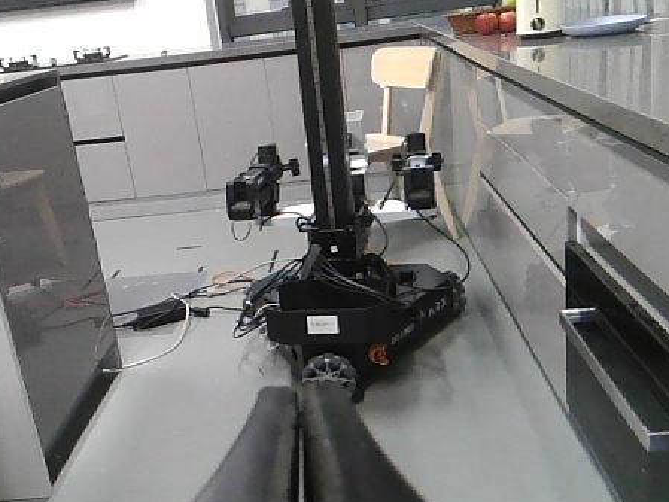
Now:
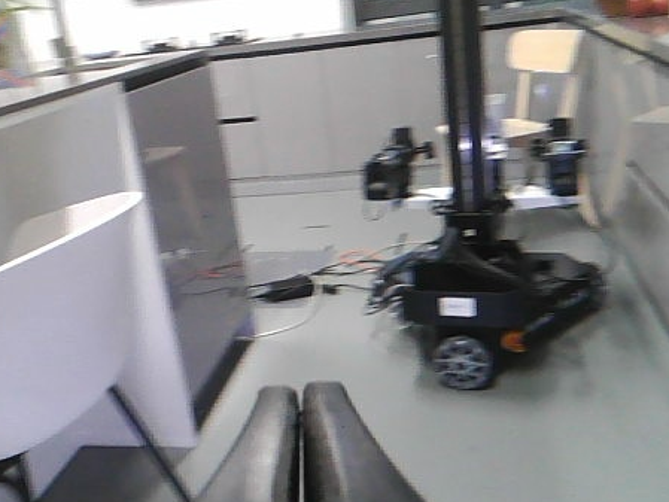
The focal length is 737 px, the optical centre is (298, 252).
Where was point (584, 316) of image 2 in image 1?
[445, 324]
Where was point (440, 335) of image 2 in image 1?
[307, 354]
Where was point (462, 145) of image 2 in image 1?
[324, 161]
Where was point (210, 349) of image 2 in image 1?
[71, 384]
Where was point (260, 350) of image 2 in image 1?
[125, 383]
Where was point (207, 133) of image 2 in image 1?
[58, 156]
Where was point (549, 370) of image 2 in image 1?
[412, 380]
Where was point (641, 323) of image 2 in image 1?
[496, 328]
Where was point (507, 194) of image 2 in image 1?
[371, 208]
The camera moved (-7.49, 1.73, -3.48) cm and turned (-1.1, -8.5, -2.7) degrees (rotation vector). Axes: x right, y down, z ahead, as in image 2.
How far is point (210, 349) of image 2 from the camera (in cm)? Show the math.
Same point in image 1: (71, 384)
Lens distortion: small
With the camera's turn undone = (71, 384) rotated by (1.1, 8.5, 2.7) degrees = (181, 357)
Parallax in x = 181 - 210 = -29 px
Pixels from centre = 181 - 298 = -117 px
Depth = (focal length · move right - pixels from centre · move ahead) / parallax = (737 · (-7.49) - (-117) · (-3.48)) / (-29) = (-5520.13 - 407.16) / (-29) = -5927.29 / (-29) = 204.4 cm
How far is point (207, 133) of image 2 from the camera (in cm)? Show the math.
Same point in image 1: (58, 156)
Lens distortion: small
With the camera's turn undone = (58, 156) rotated by (1.1, 8.5, 2.7) degrees = (179, 137)
Parallax in x = 179 - 207 = -28 px
Pixels from centre = 179 - 298 = -119 px
Depth = (focal length · move right - pixels from centre · move ahead) / parallax = (737 · (-7.49) - (-119) · (-3.48)) / (-28) = (-5520.13 - 414.12) / (-28) = -5934.25 / (-28) = 211.9 cm
